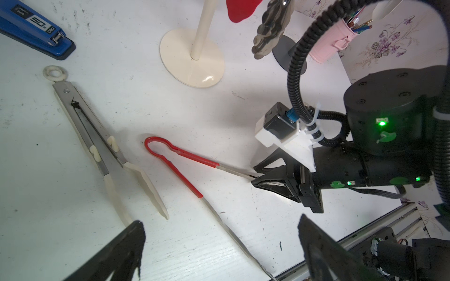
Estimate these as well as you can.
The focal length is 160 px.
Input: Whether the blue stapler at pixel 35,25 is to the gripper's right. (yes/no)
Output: No
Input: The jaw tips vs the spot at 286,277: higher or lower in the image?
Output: The jaw tips are higher in the image.
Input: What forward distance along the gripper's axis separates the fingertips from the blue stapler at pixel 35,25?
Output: Looks like 7.3 inches.
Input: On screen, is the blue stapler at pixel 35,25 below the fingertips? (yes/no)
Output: No.
